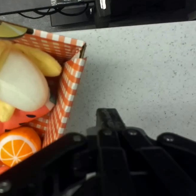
### Ranking the surface at (69,105) and the surface at (1,115) by distance from the camera, which comes out farther?
surface at (1,115)

### Range to the peeled banana at pixel (22,79)? (Unit: centimetres) Number only.
20

### Please tell me whether the surface at (156,40) or the surface at (2,74) is farther from the camera.
surface at (156,40)

### How far back from the lens is the surface at (150,105)? (Unit: centimetres) Number only.
29

### The surface at (124,136) closer than 30 cm to the lens? Write 1 for yes and 0 for no.
1

### Next, the distance between the peeled banana at pixel (22,79) and the surface at (1,115). (Unit: centimetres) Number only.
5

